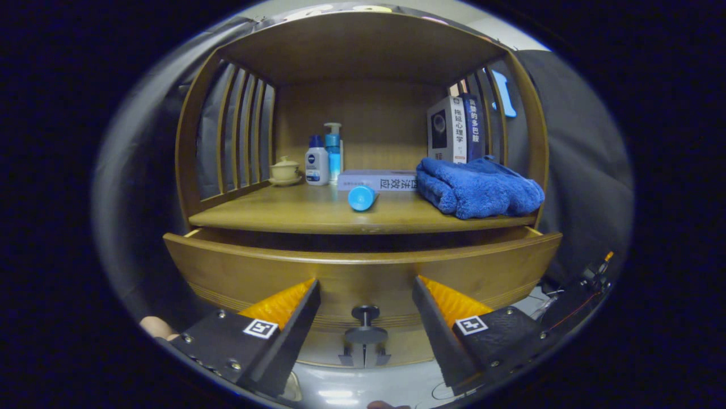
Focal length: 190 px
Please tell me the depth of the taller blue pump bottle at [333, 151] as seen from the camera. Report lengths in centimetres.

43.1

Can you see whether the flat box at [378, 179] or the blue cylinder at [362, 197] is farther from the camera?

flat box

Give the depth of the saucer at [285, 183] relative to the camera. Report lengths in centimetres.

42.8

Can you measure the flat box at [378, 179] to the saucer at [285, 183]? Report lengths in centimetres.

23.6

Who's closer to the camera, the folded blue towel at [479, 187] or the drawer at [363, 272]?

drawer

